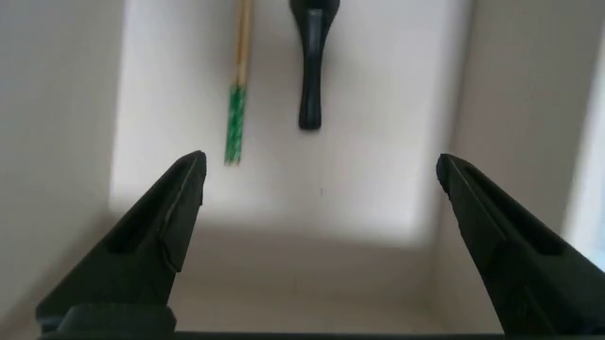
**Question:** Is pixel (500, 154) further away from the camera than pixel (211, 128)?
**Answer:** no

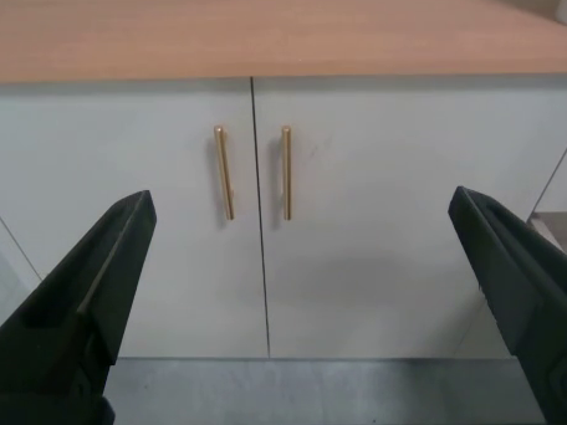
**Question:** Is pixel (209, 255) further away from the camera than pixel (132, 341)?
**Answer:** no

